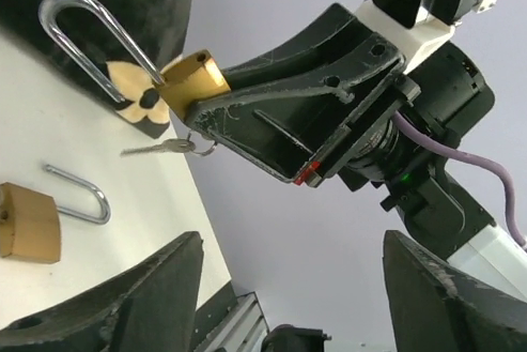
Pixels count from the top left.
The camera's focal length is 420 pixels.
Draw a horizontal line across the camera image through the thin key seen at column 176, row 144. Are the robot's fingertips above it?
No.
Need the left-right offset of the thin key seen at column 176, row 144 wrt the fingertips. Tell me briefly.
6.5 centimeters to the left, more or less.
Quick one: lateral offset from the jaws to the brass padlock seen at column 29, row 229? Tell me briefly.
From here, 19.4 centimeters to the left.
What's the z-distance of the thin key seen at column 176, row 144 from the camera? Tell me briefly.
23.4 centimeters, roughly.
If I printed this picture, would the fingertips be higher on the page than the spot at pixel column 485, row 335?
Yes.
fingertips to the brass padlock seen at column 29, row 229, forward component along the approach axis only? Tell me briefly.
Looks like 9.0 centimeters.
